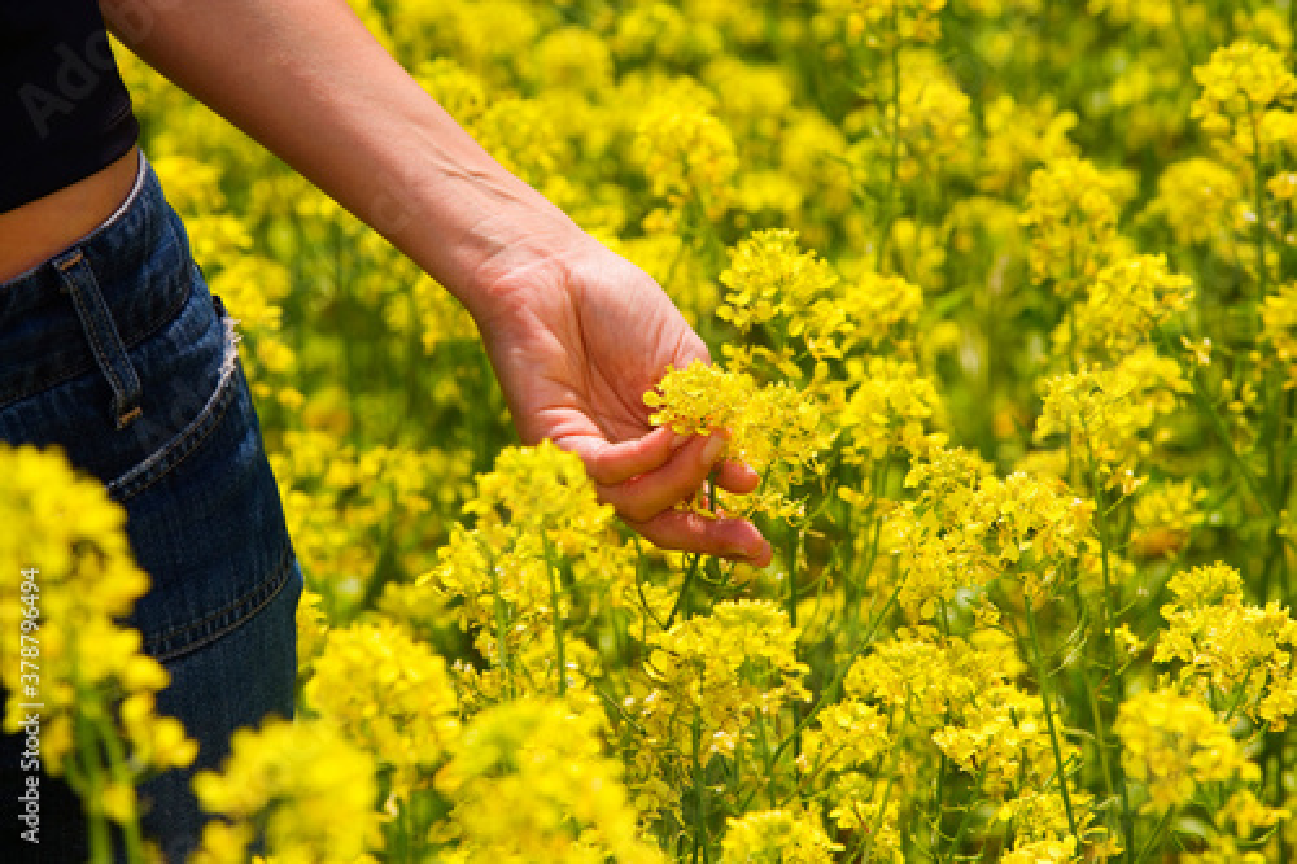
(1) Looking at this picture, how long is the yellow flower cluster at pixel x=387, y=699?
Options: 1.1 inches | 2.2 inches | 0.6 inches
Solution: 2.2 inches
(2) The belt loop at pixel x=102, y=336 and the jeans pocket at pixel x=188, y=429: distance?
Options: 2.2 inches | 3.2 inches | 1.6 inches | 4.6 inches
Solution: 2.2 inches
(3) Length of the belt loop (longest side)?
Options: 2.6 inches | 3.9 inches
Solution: 2.6 inches
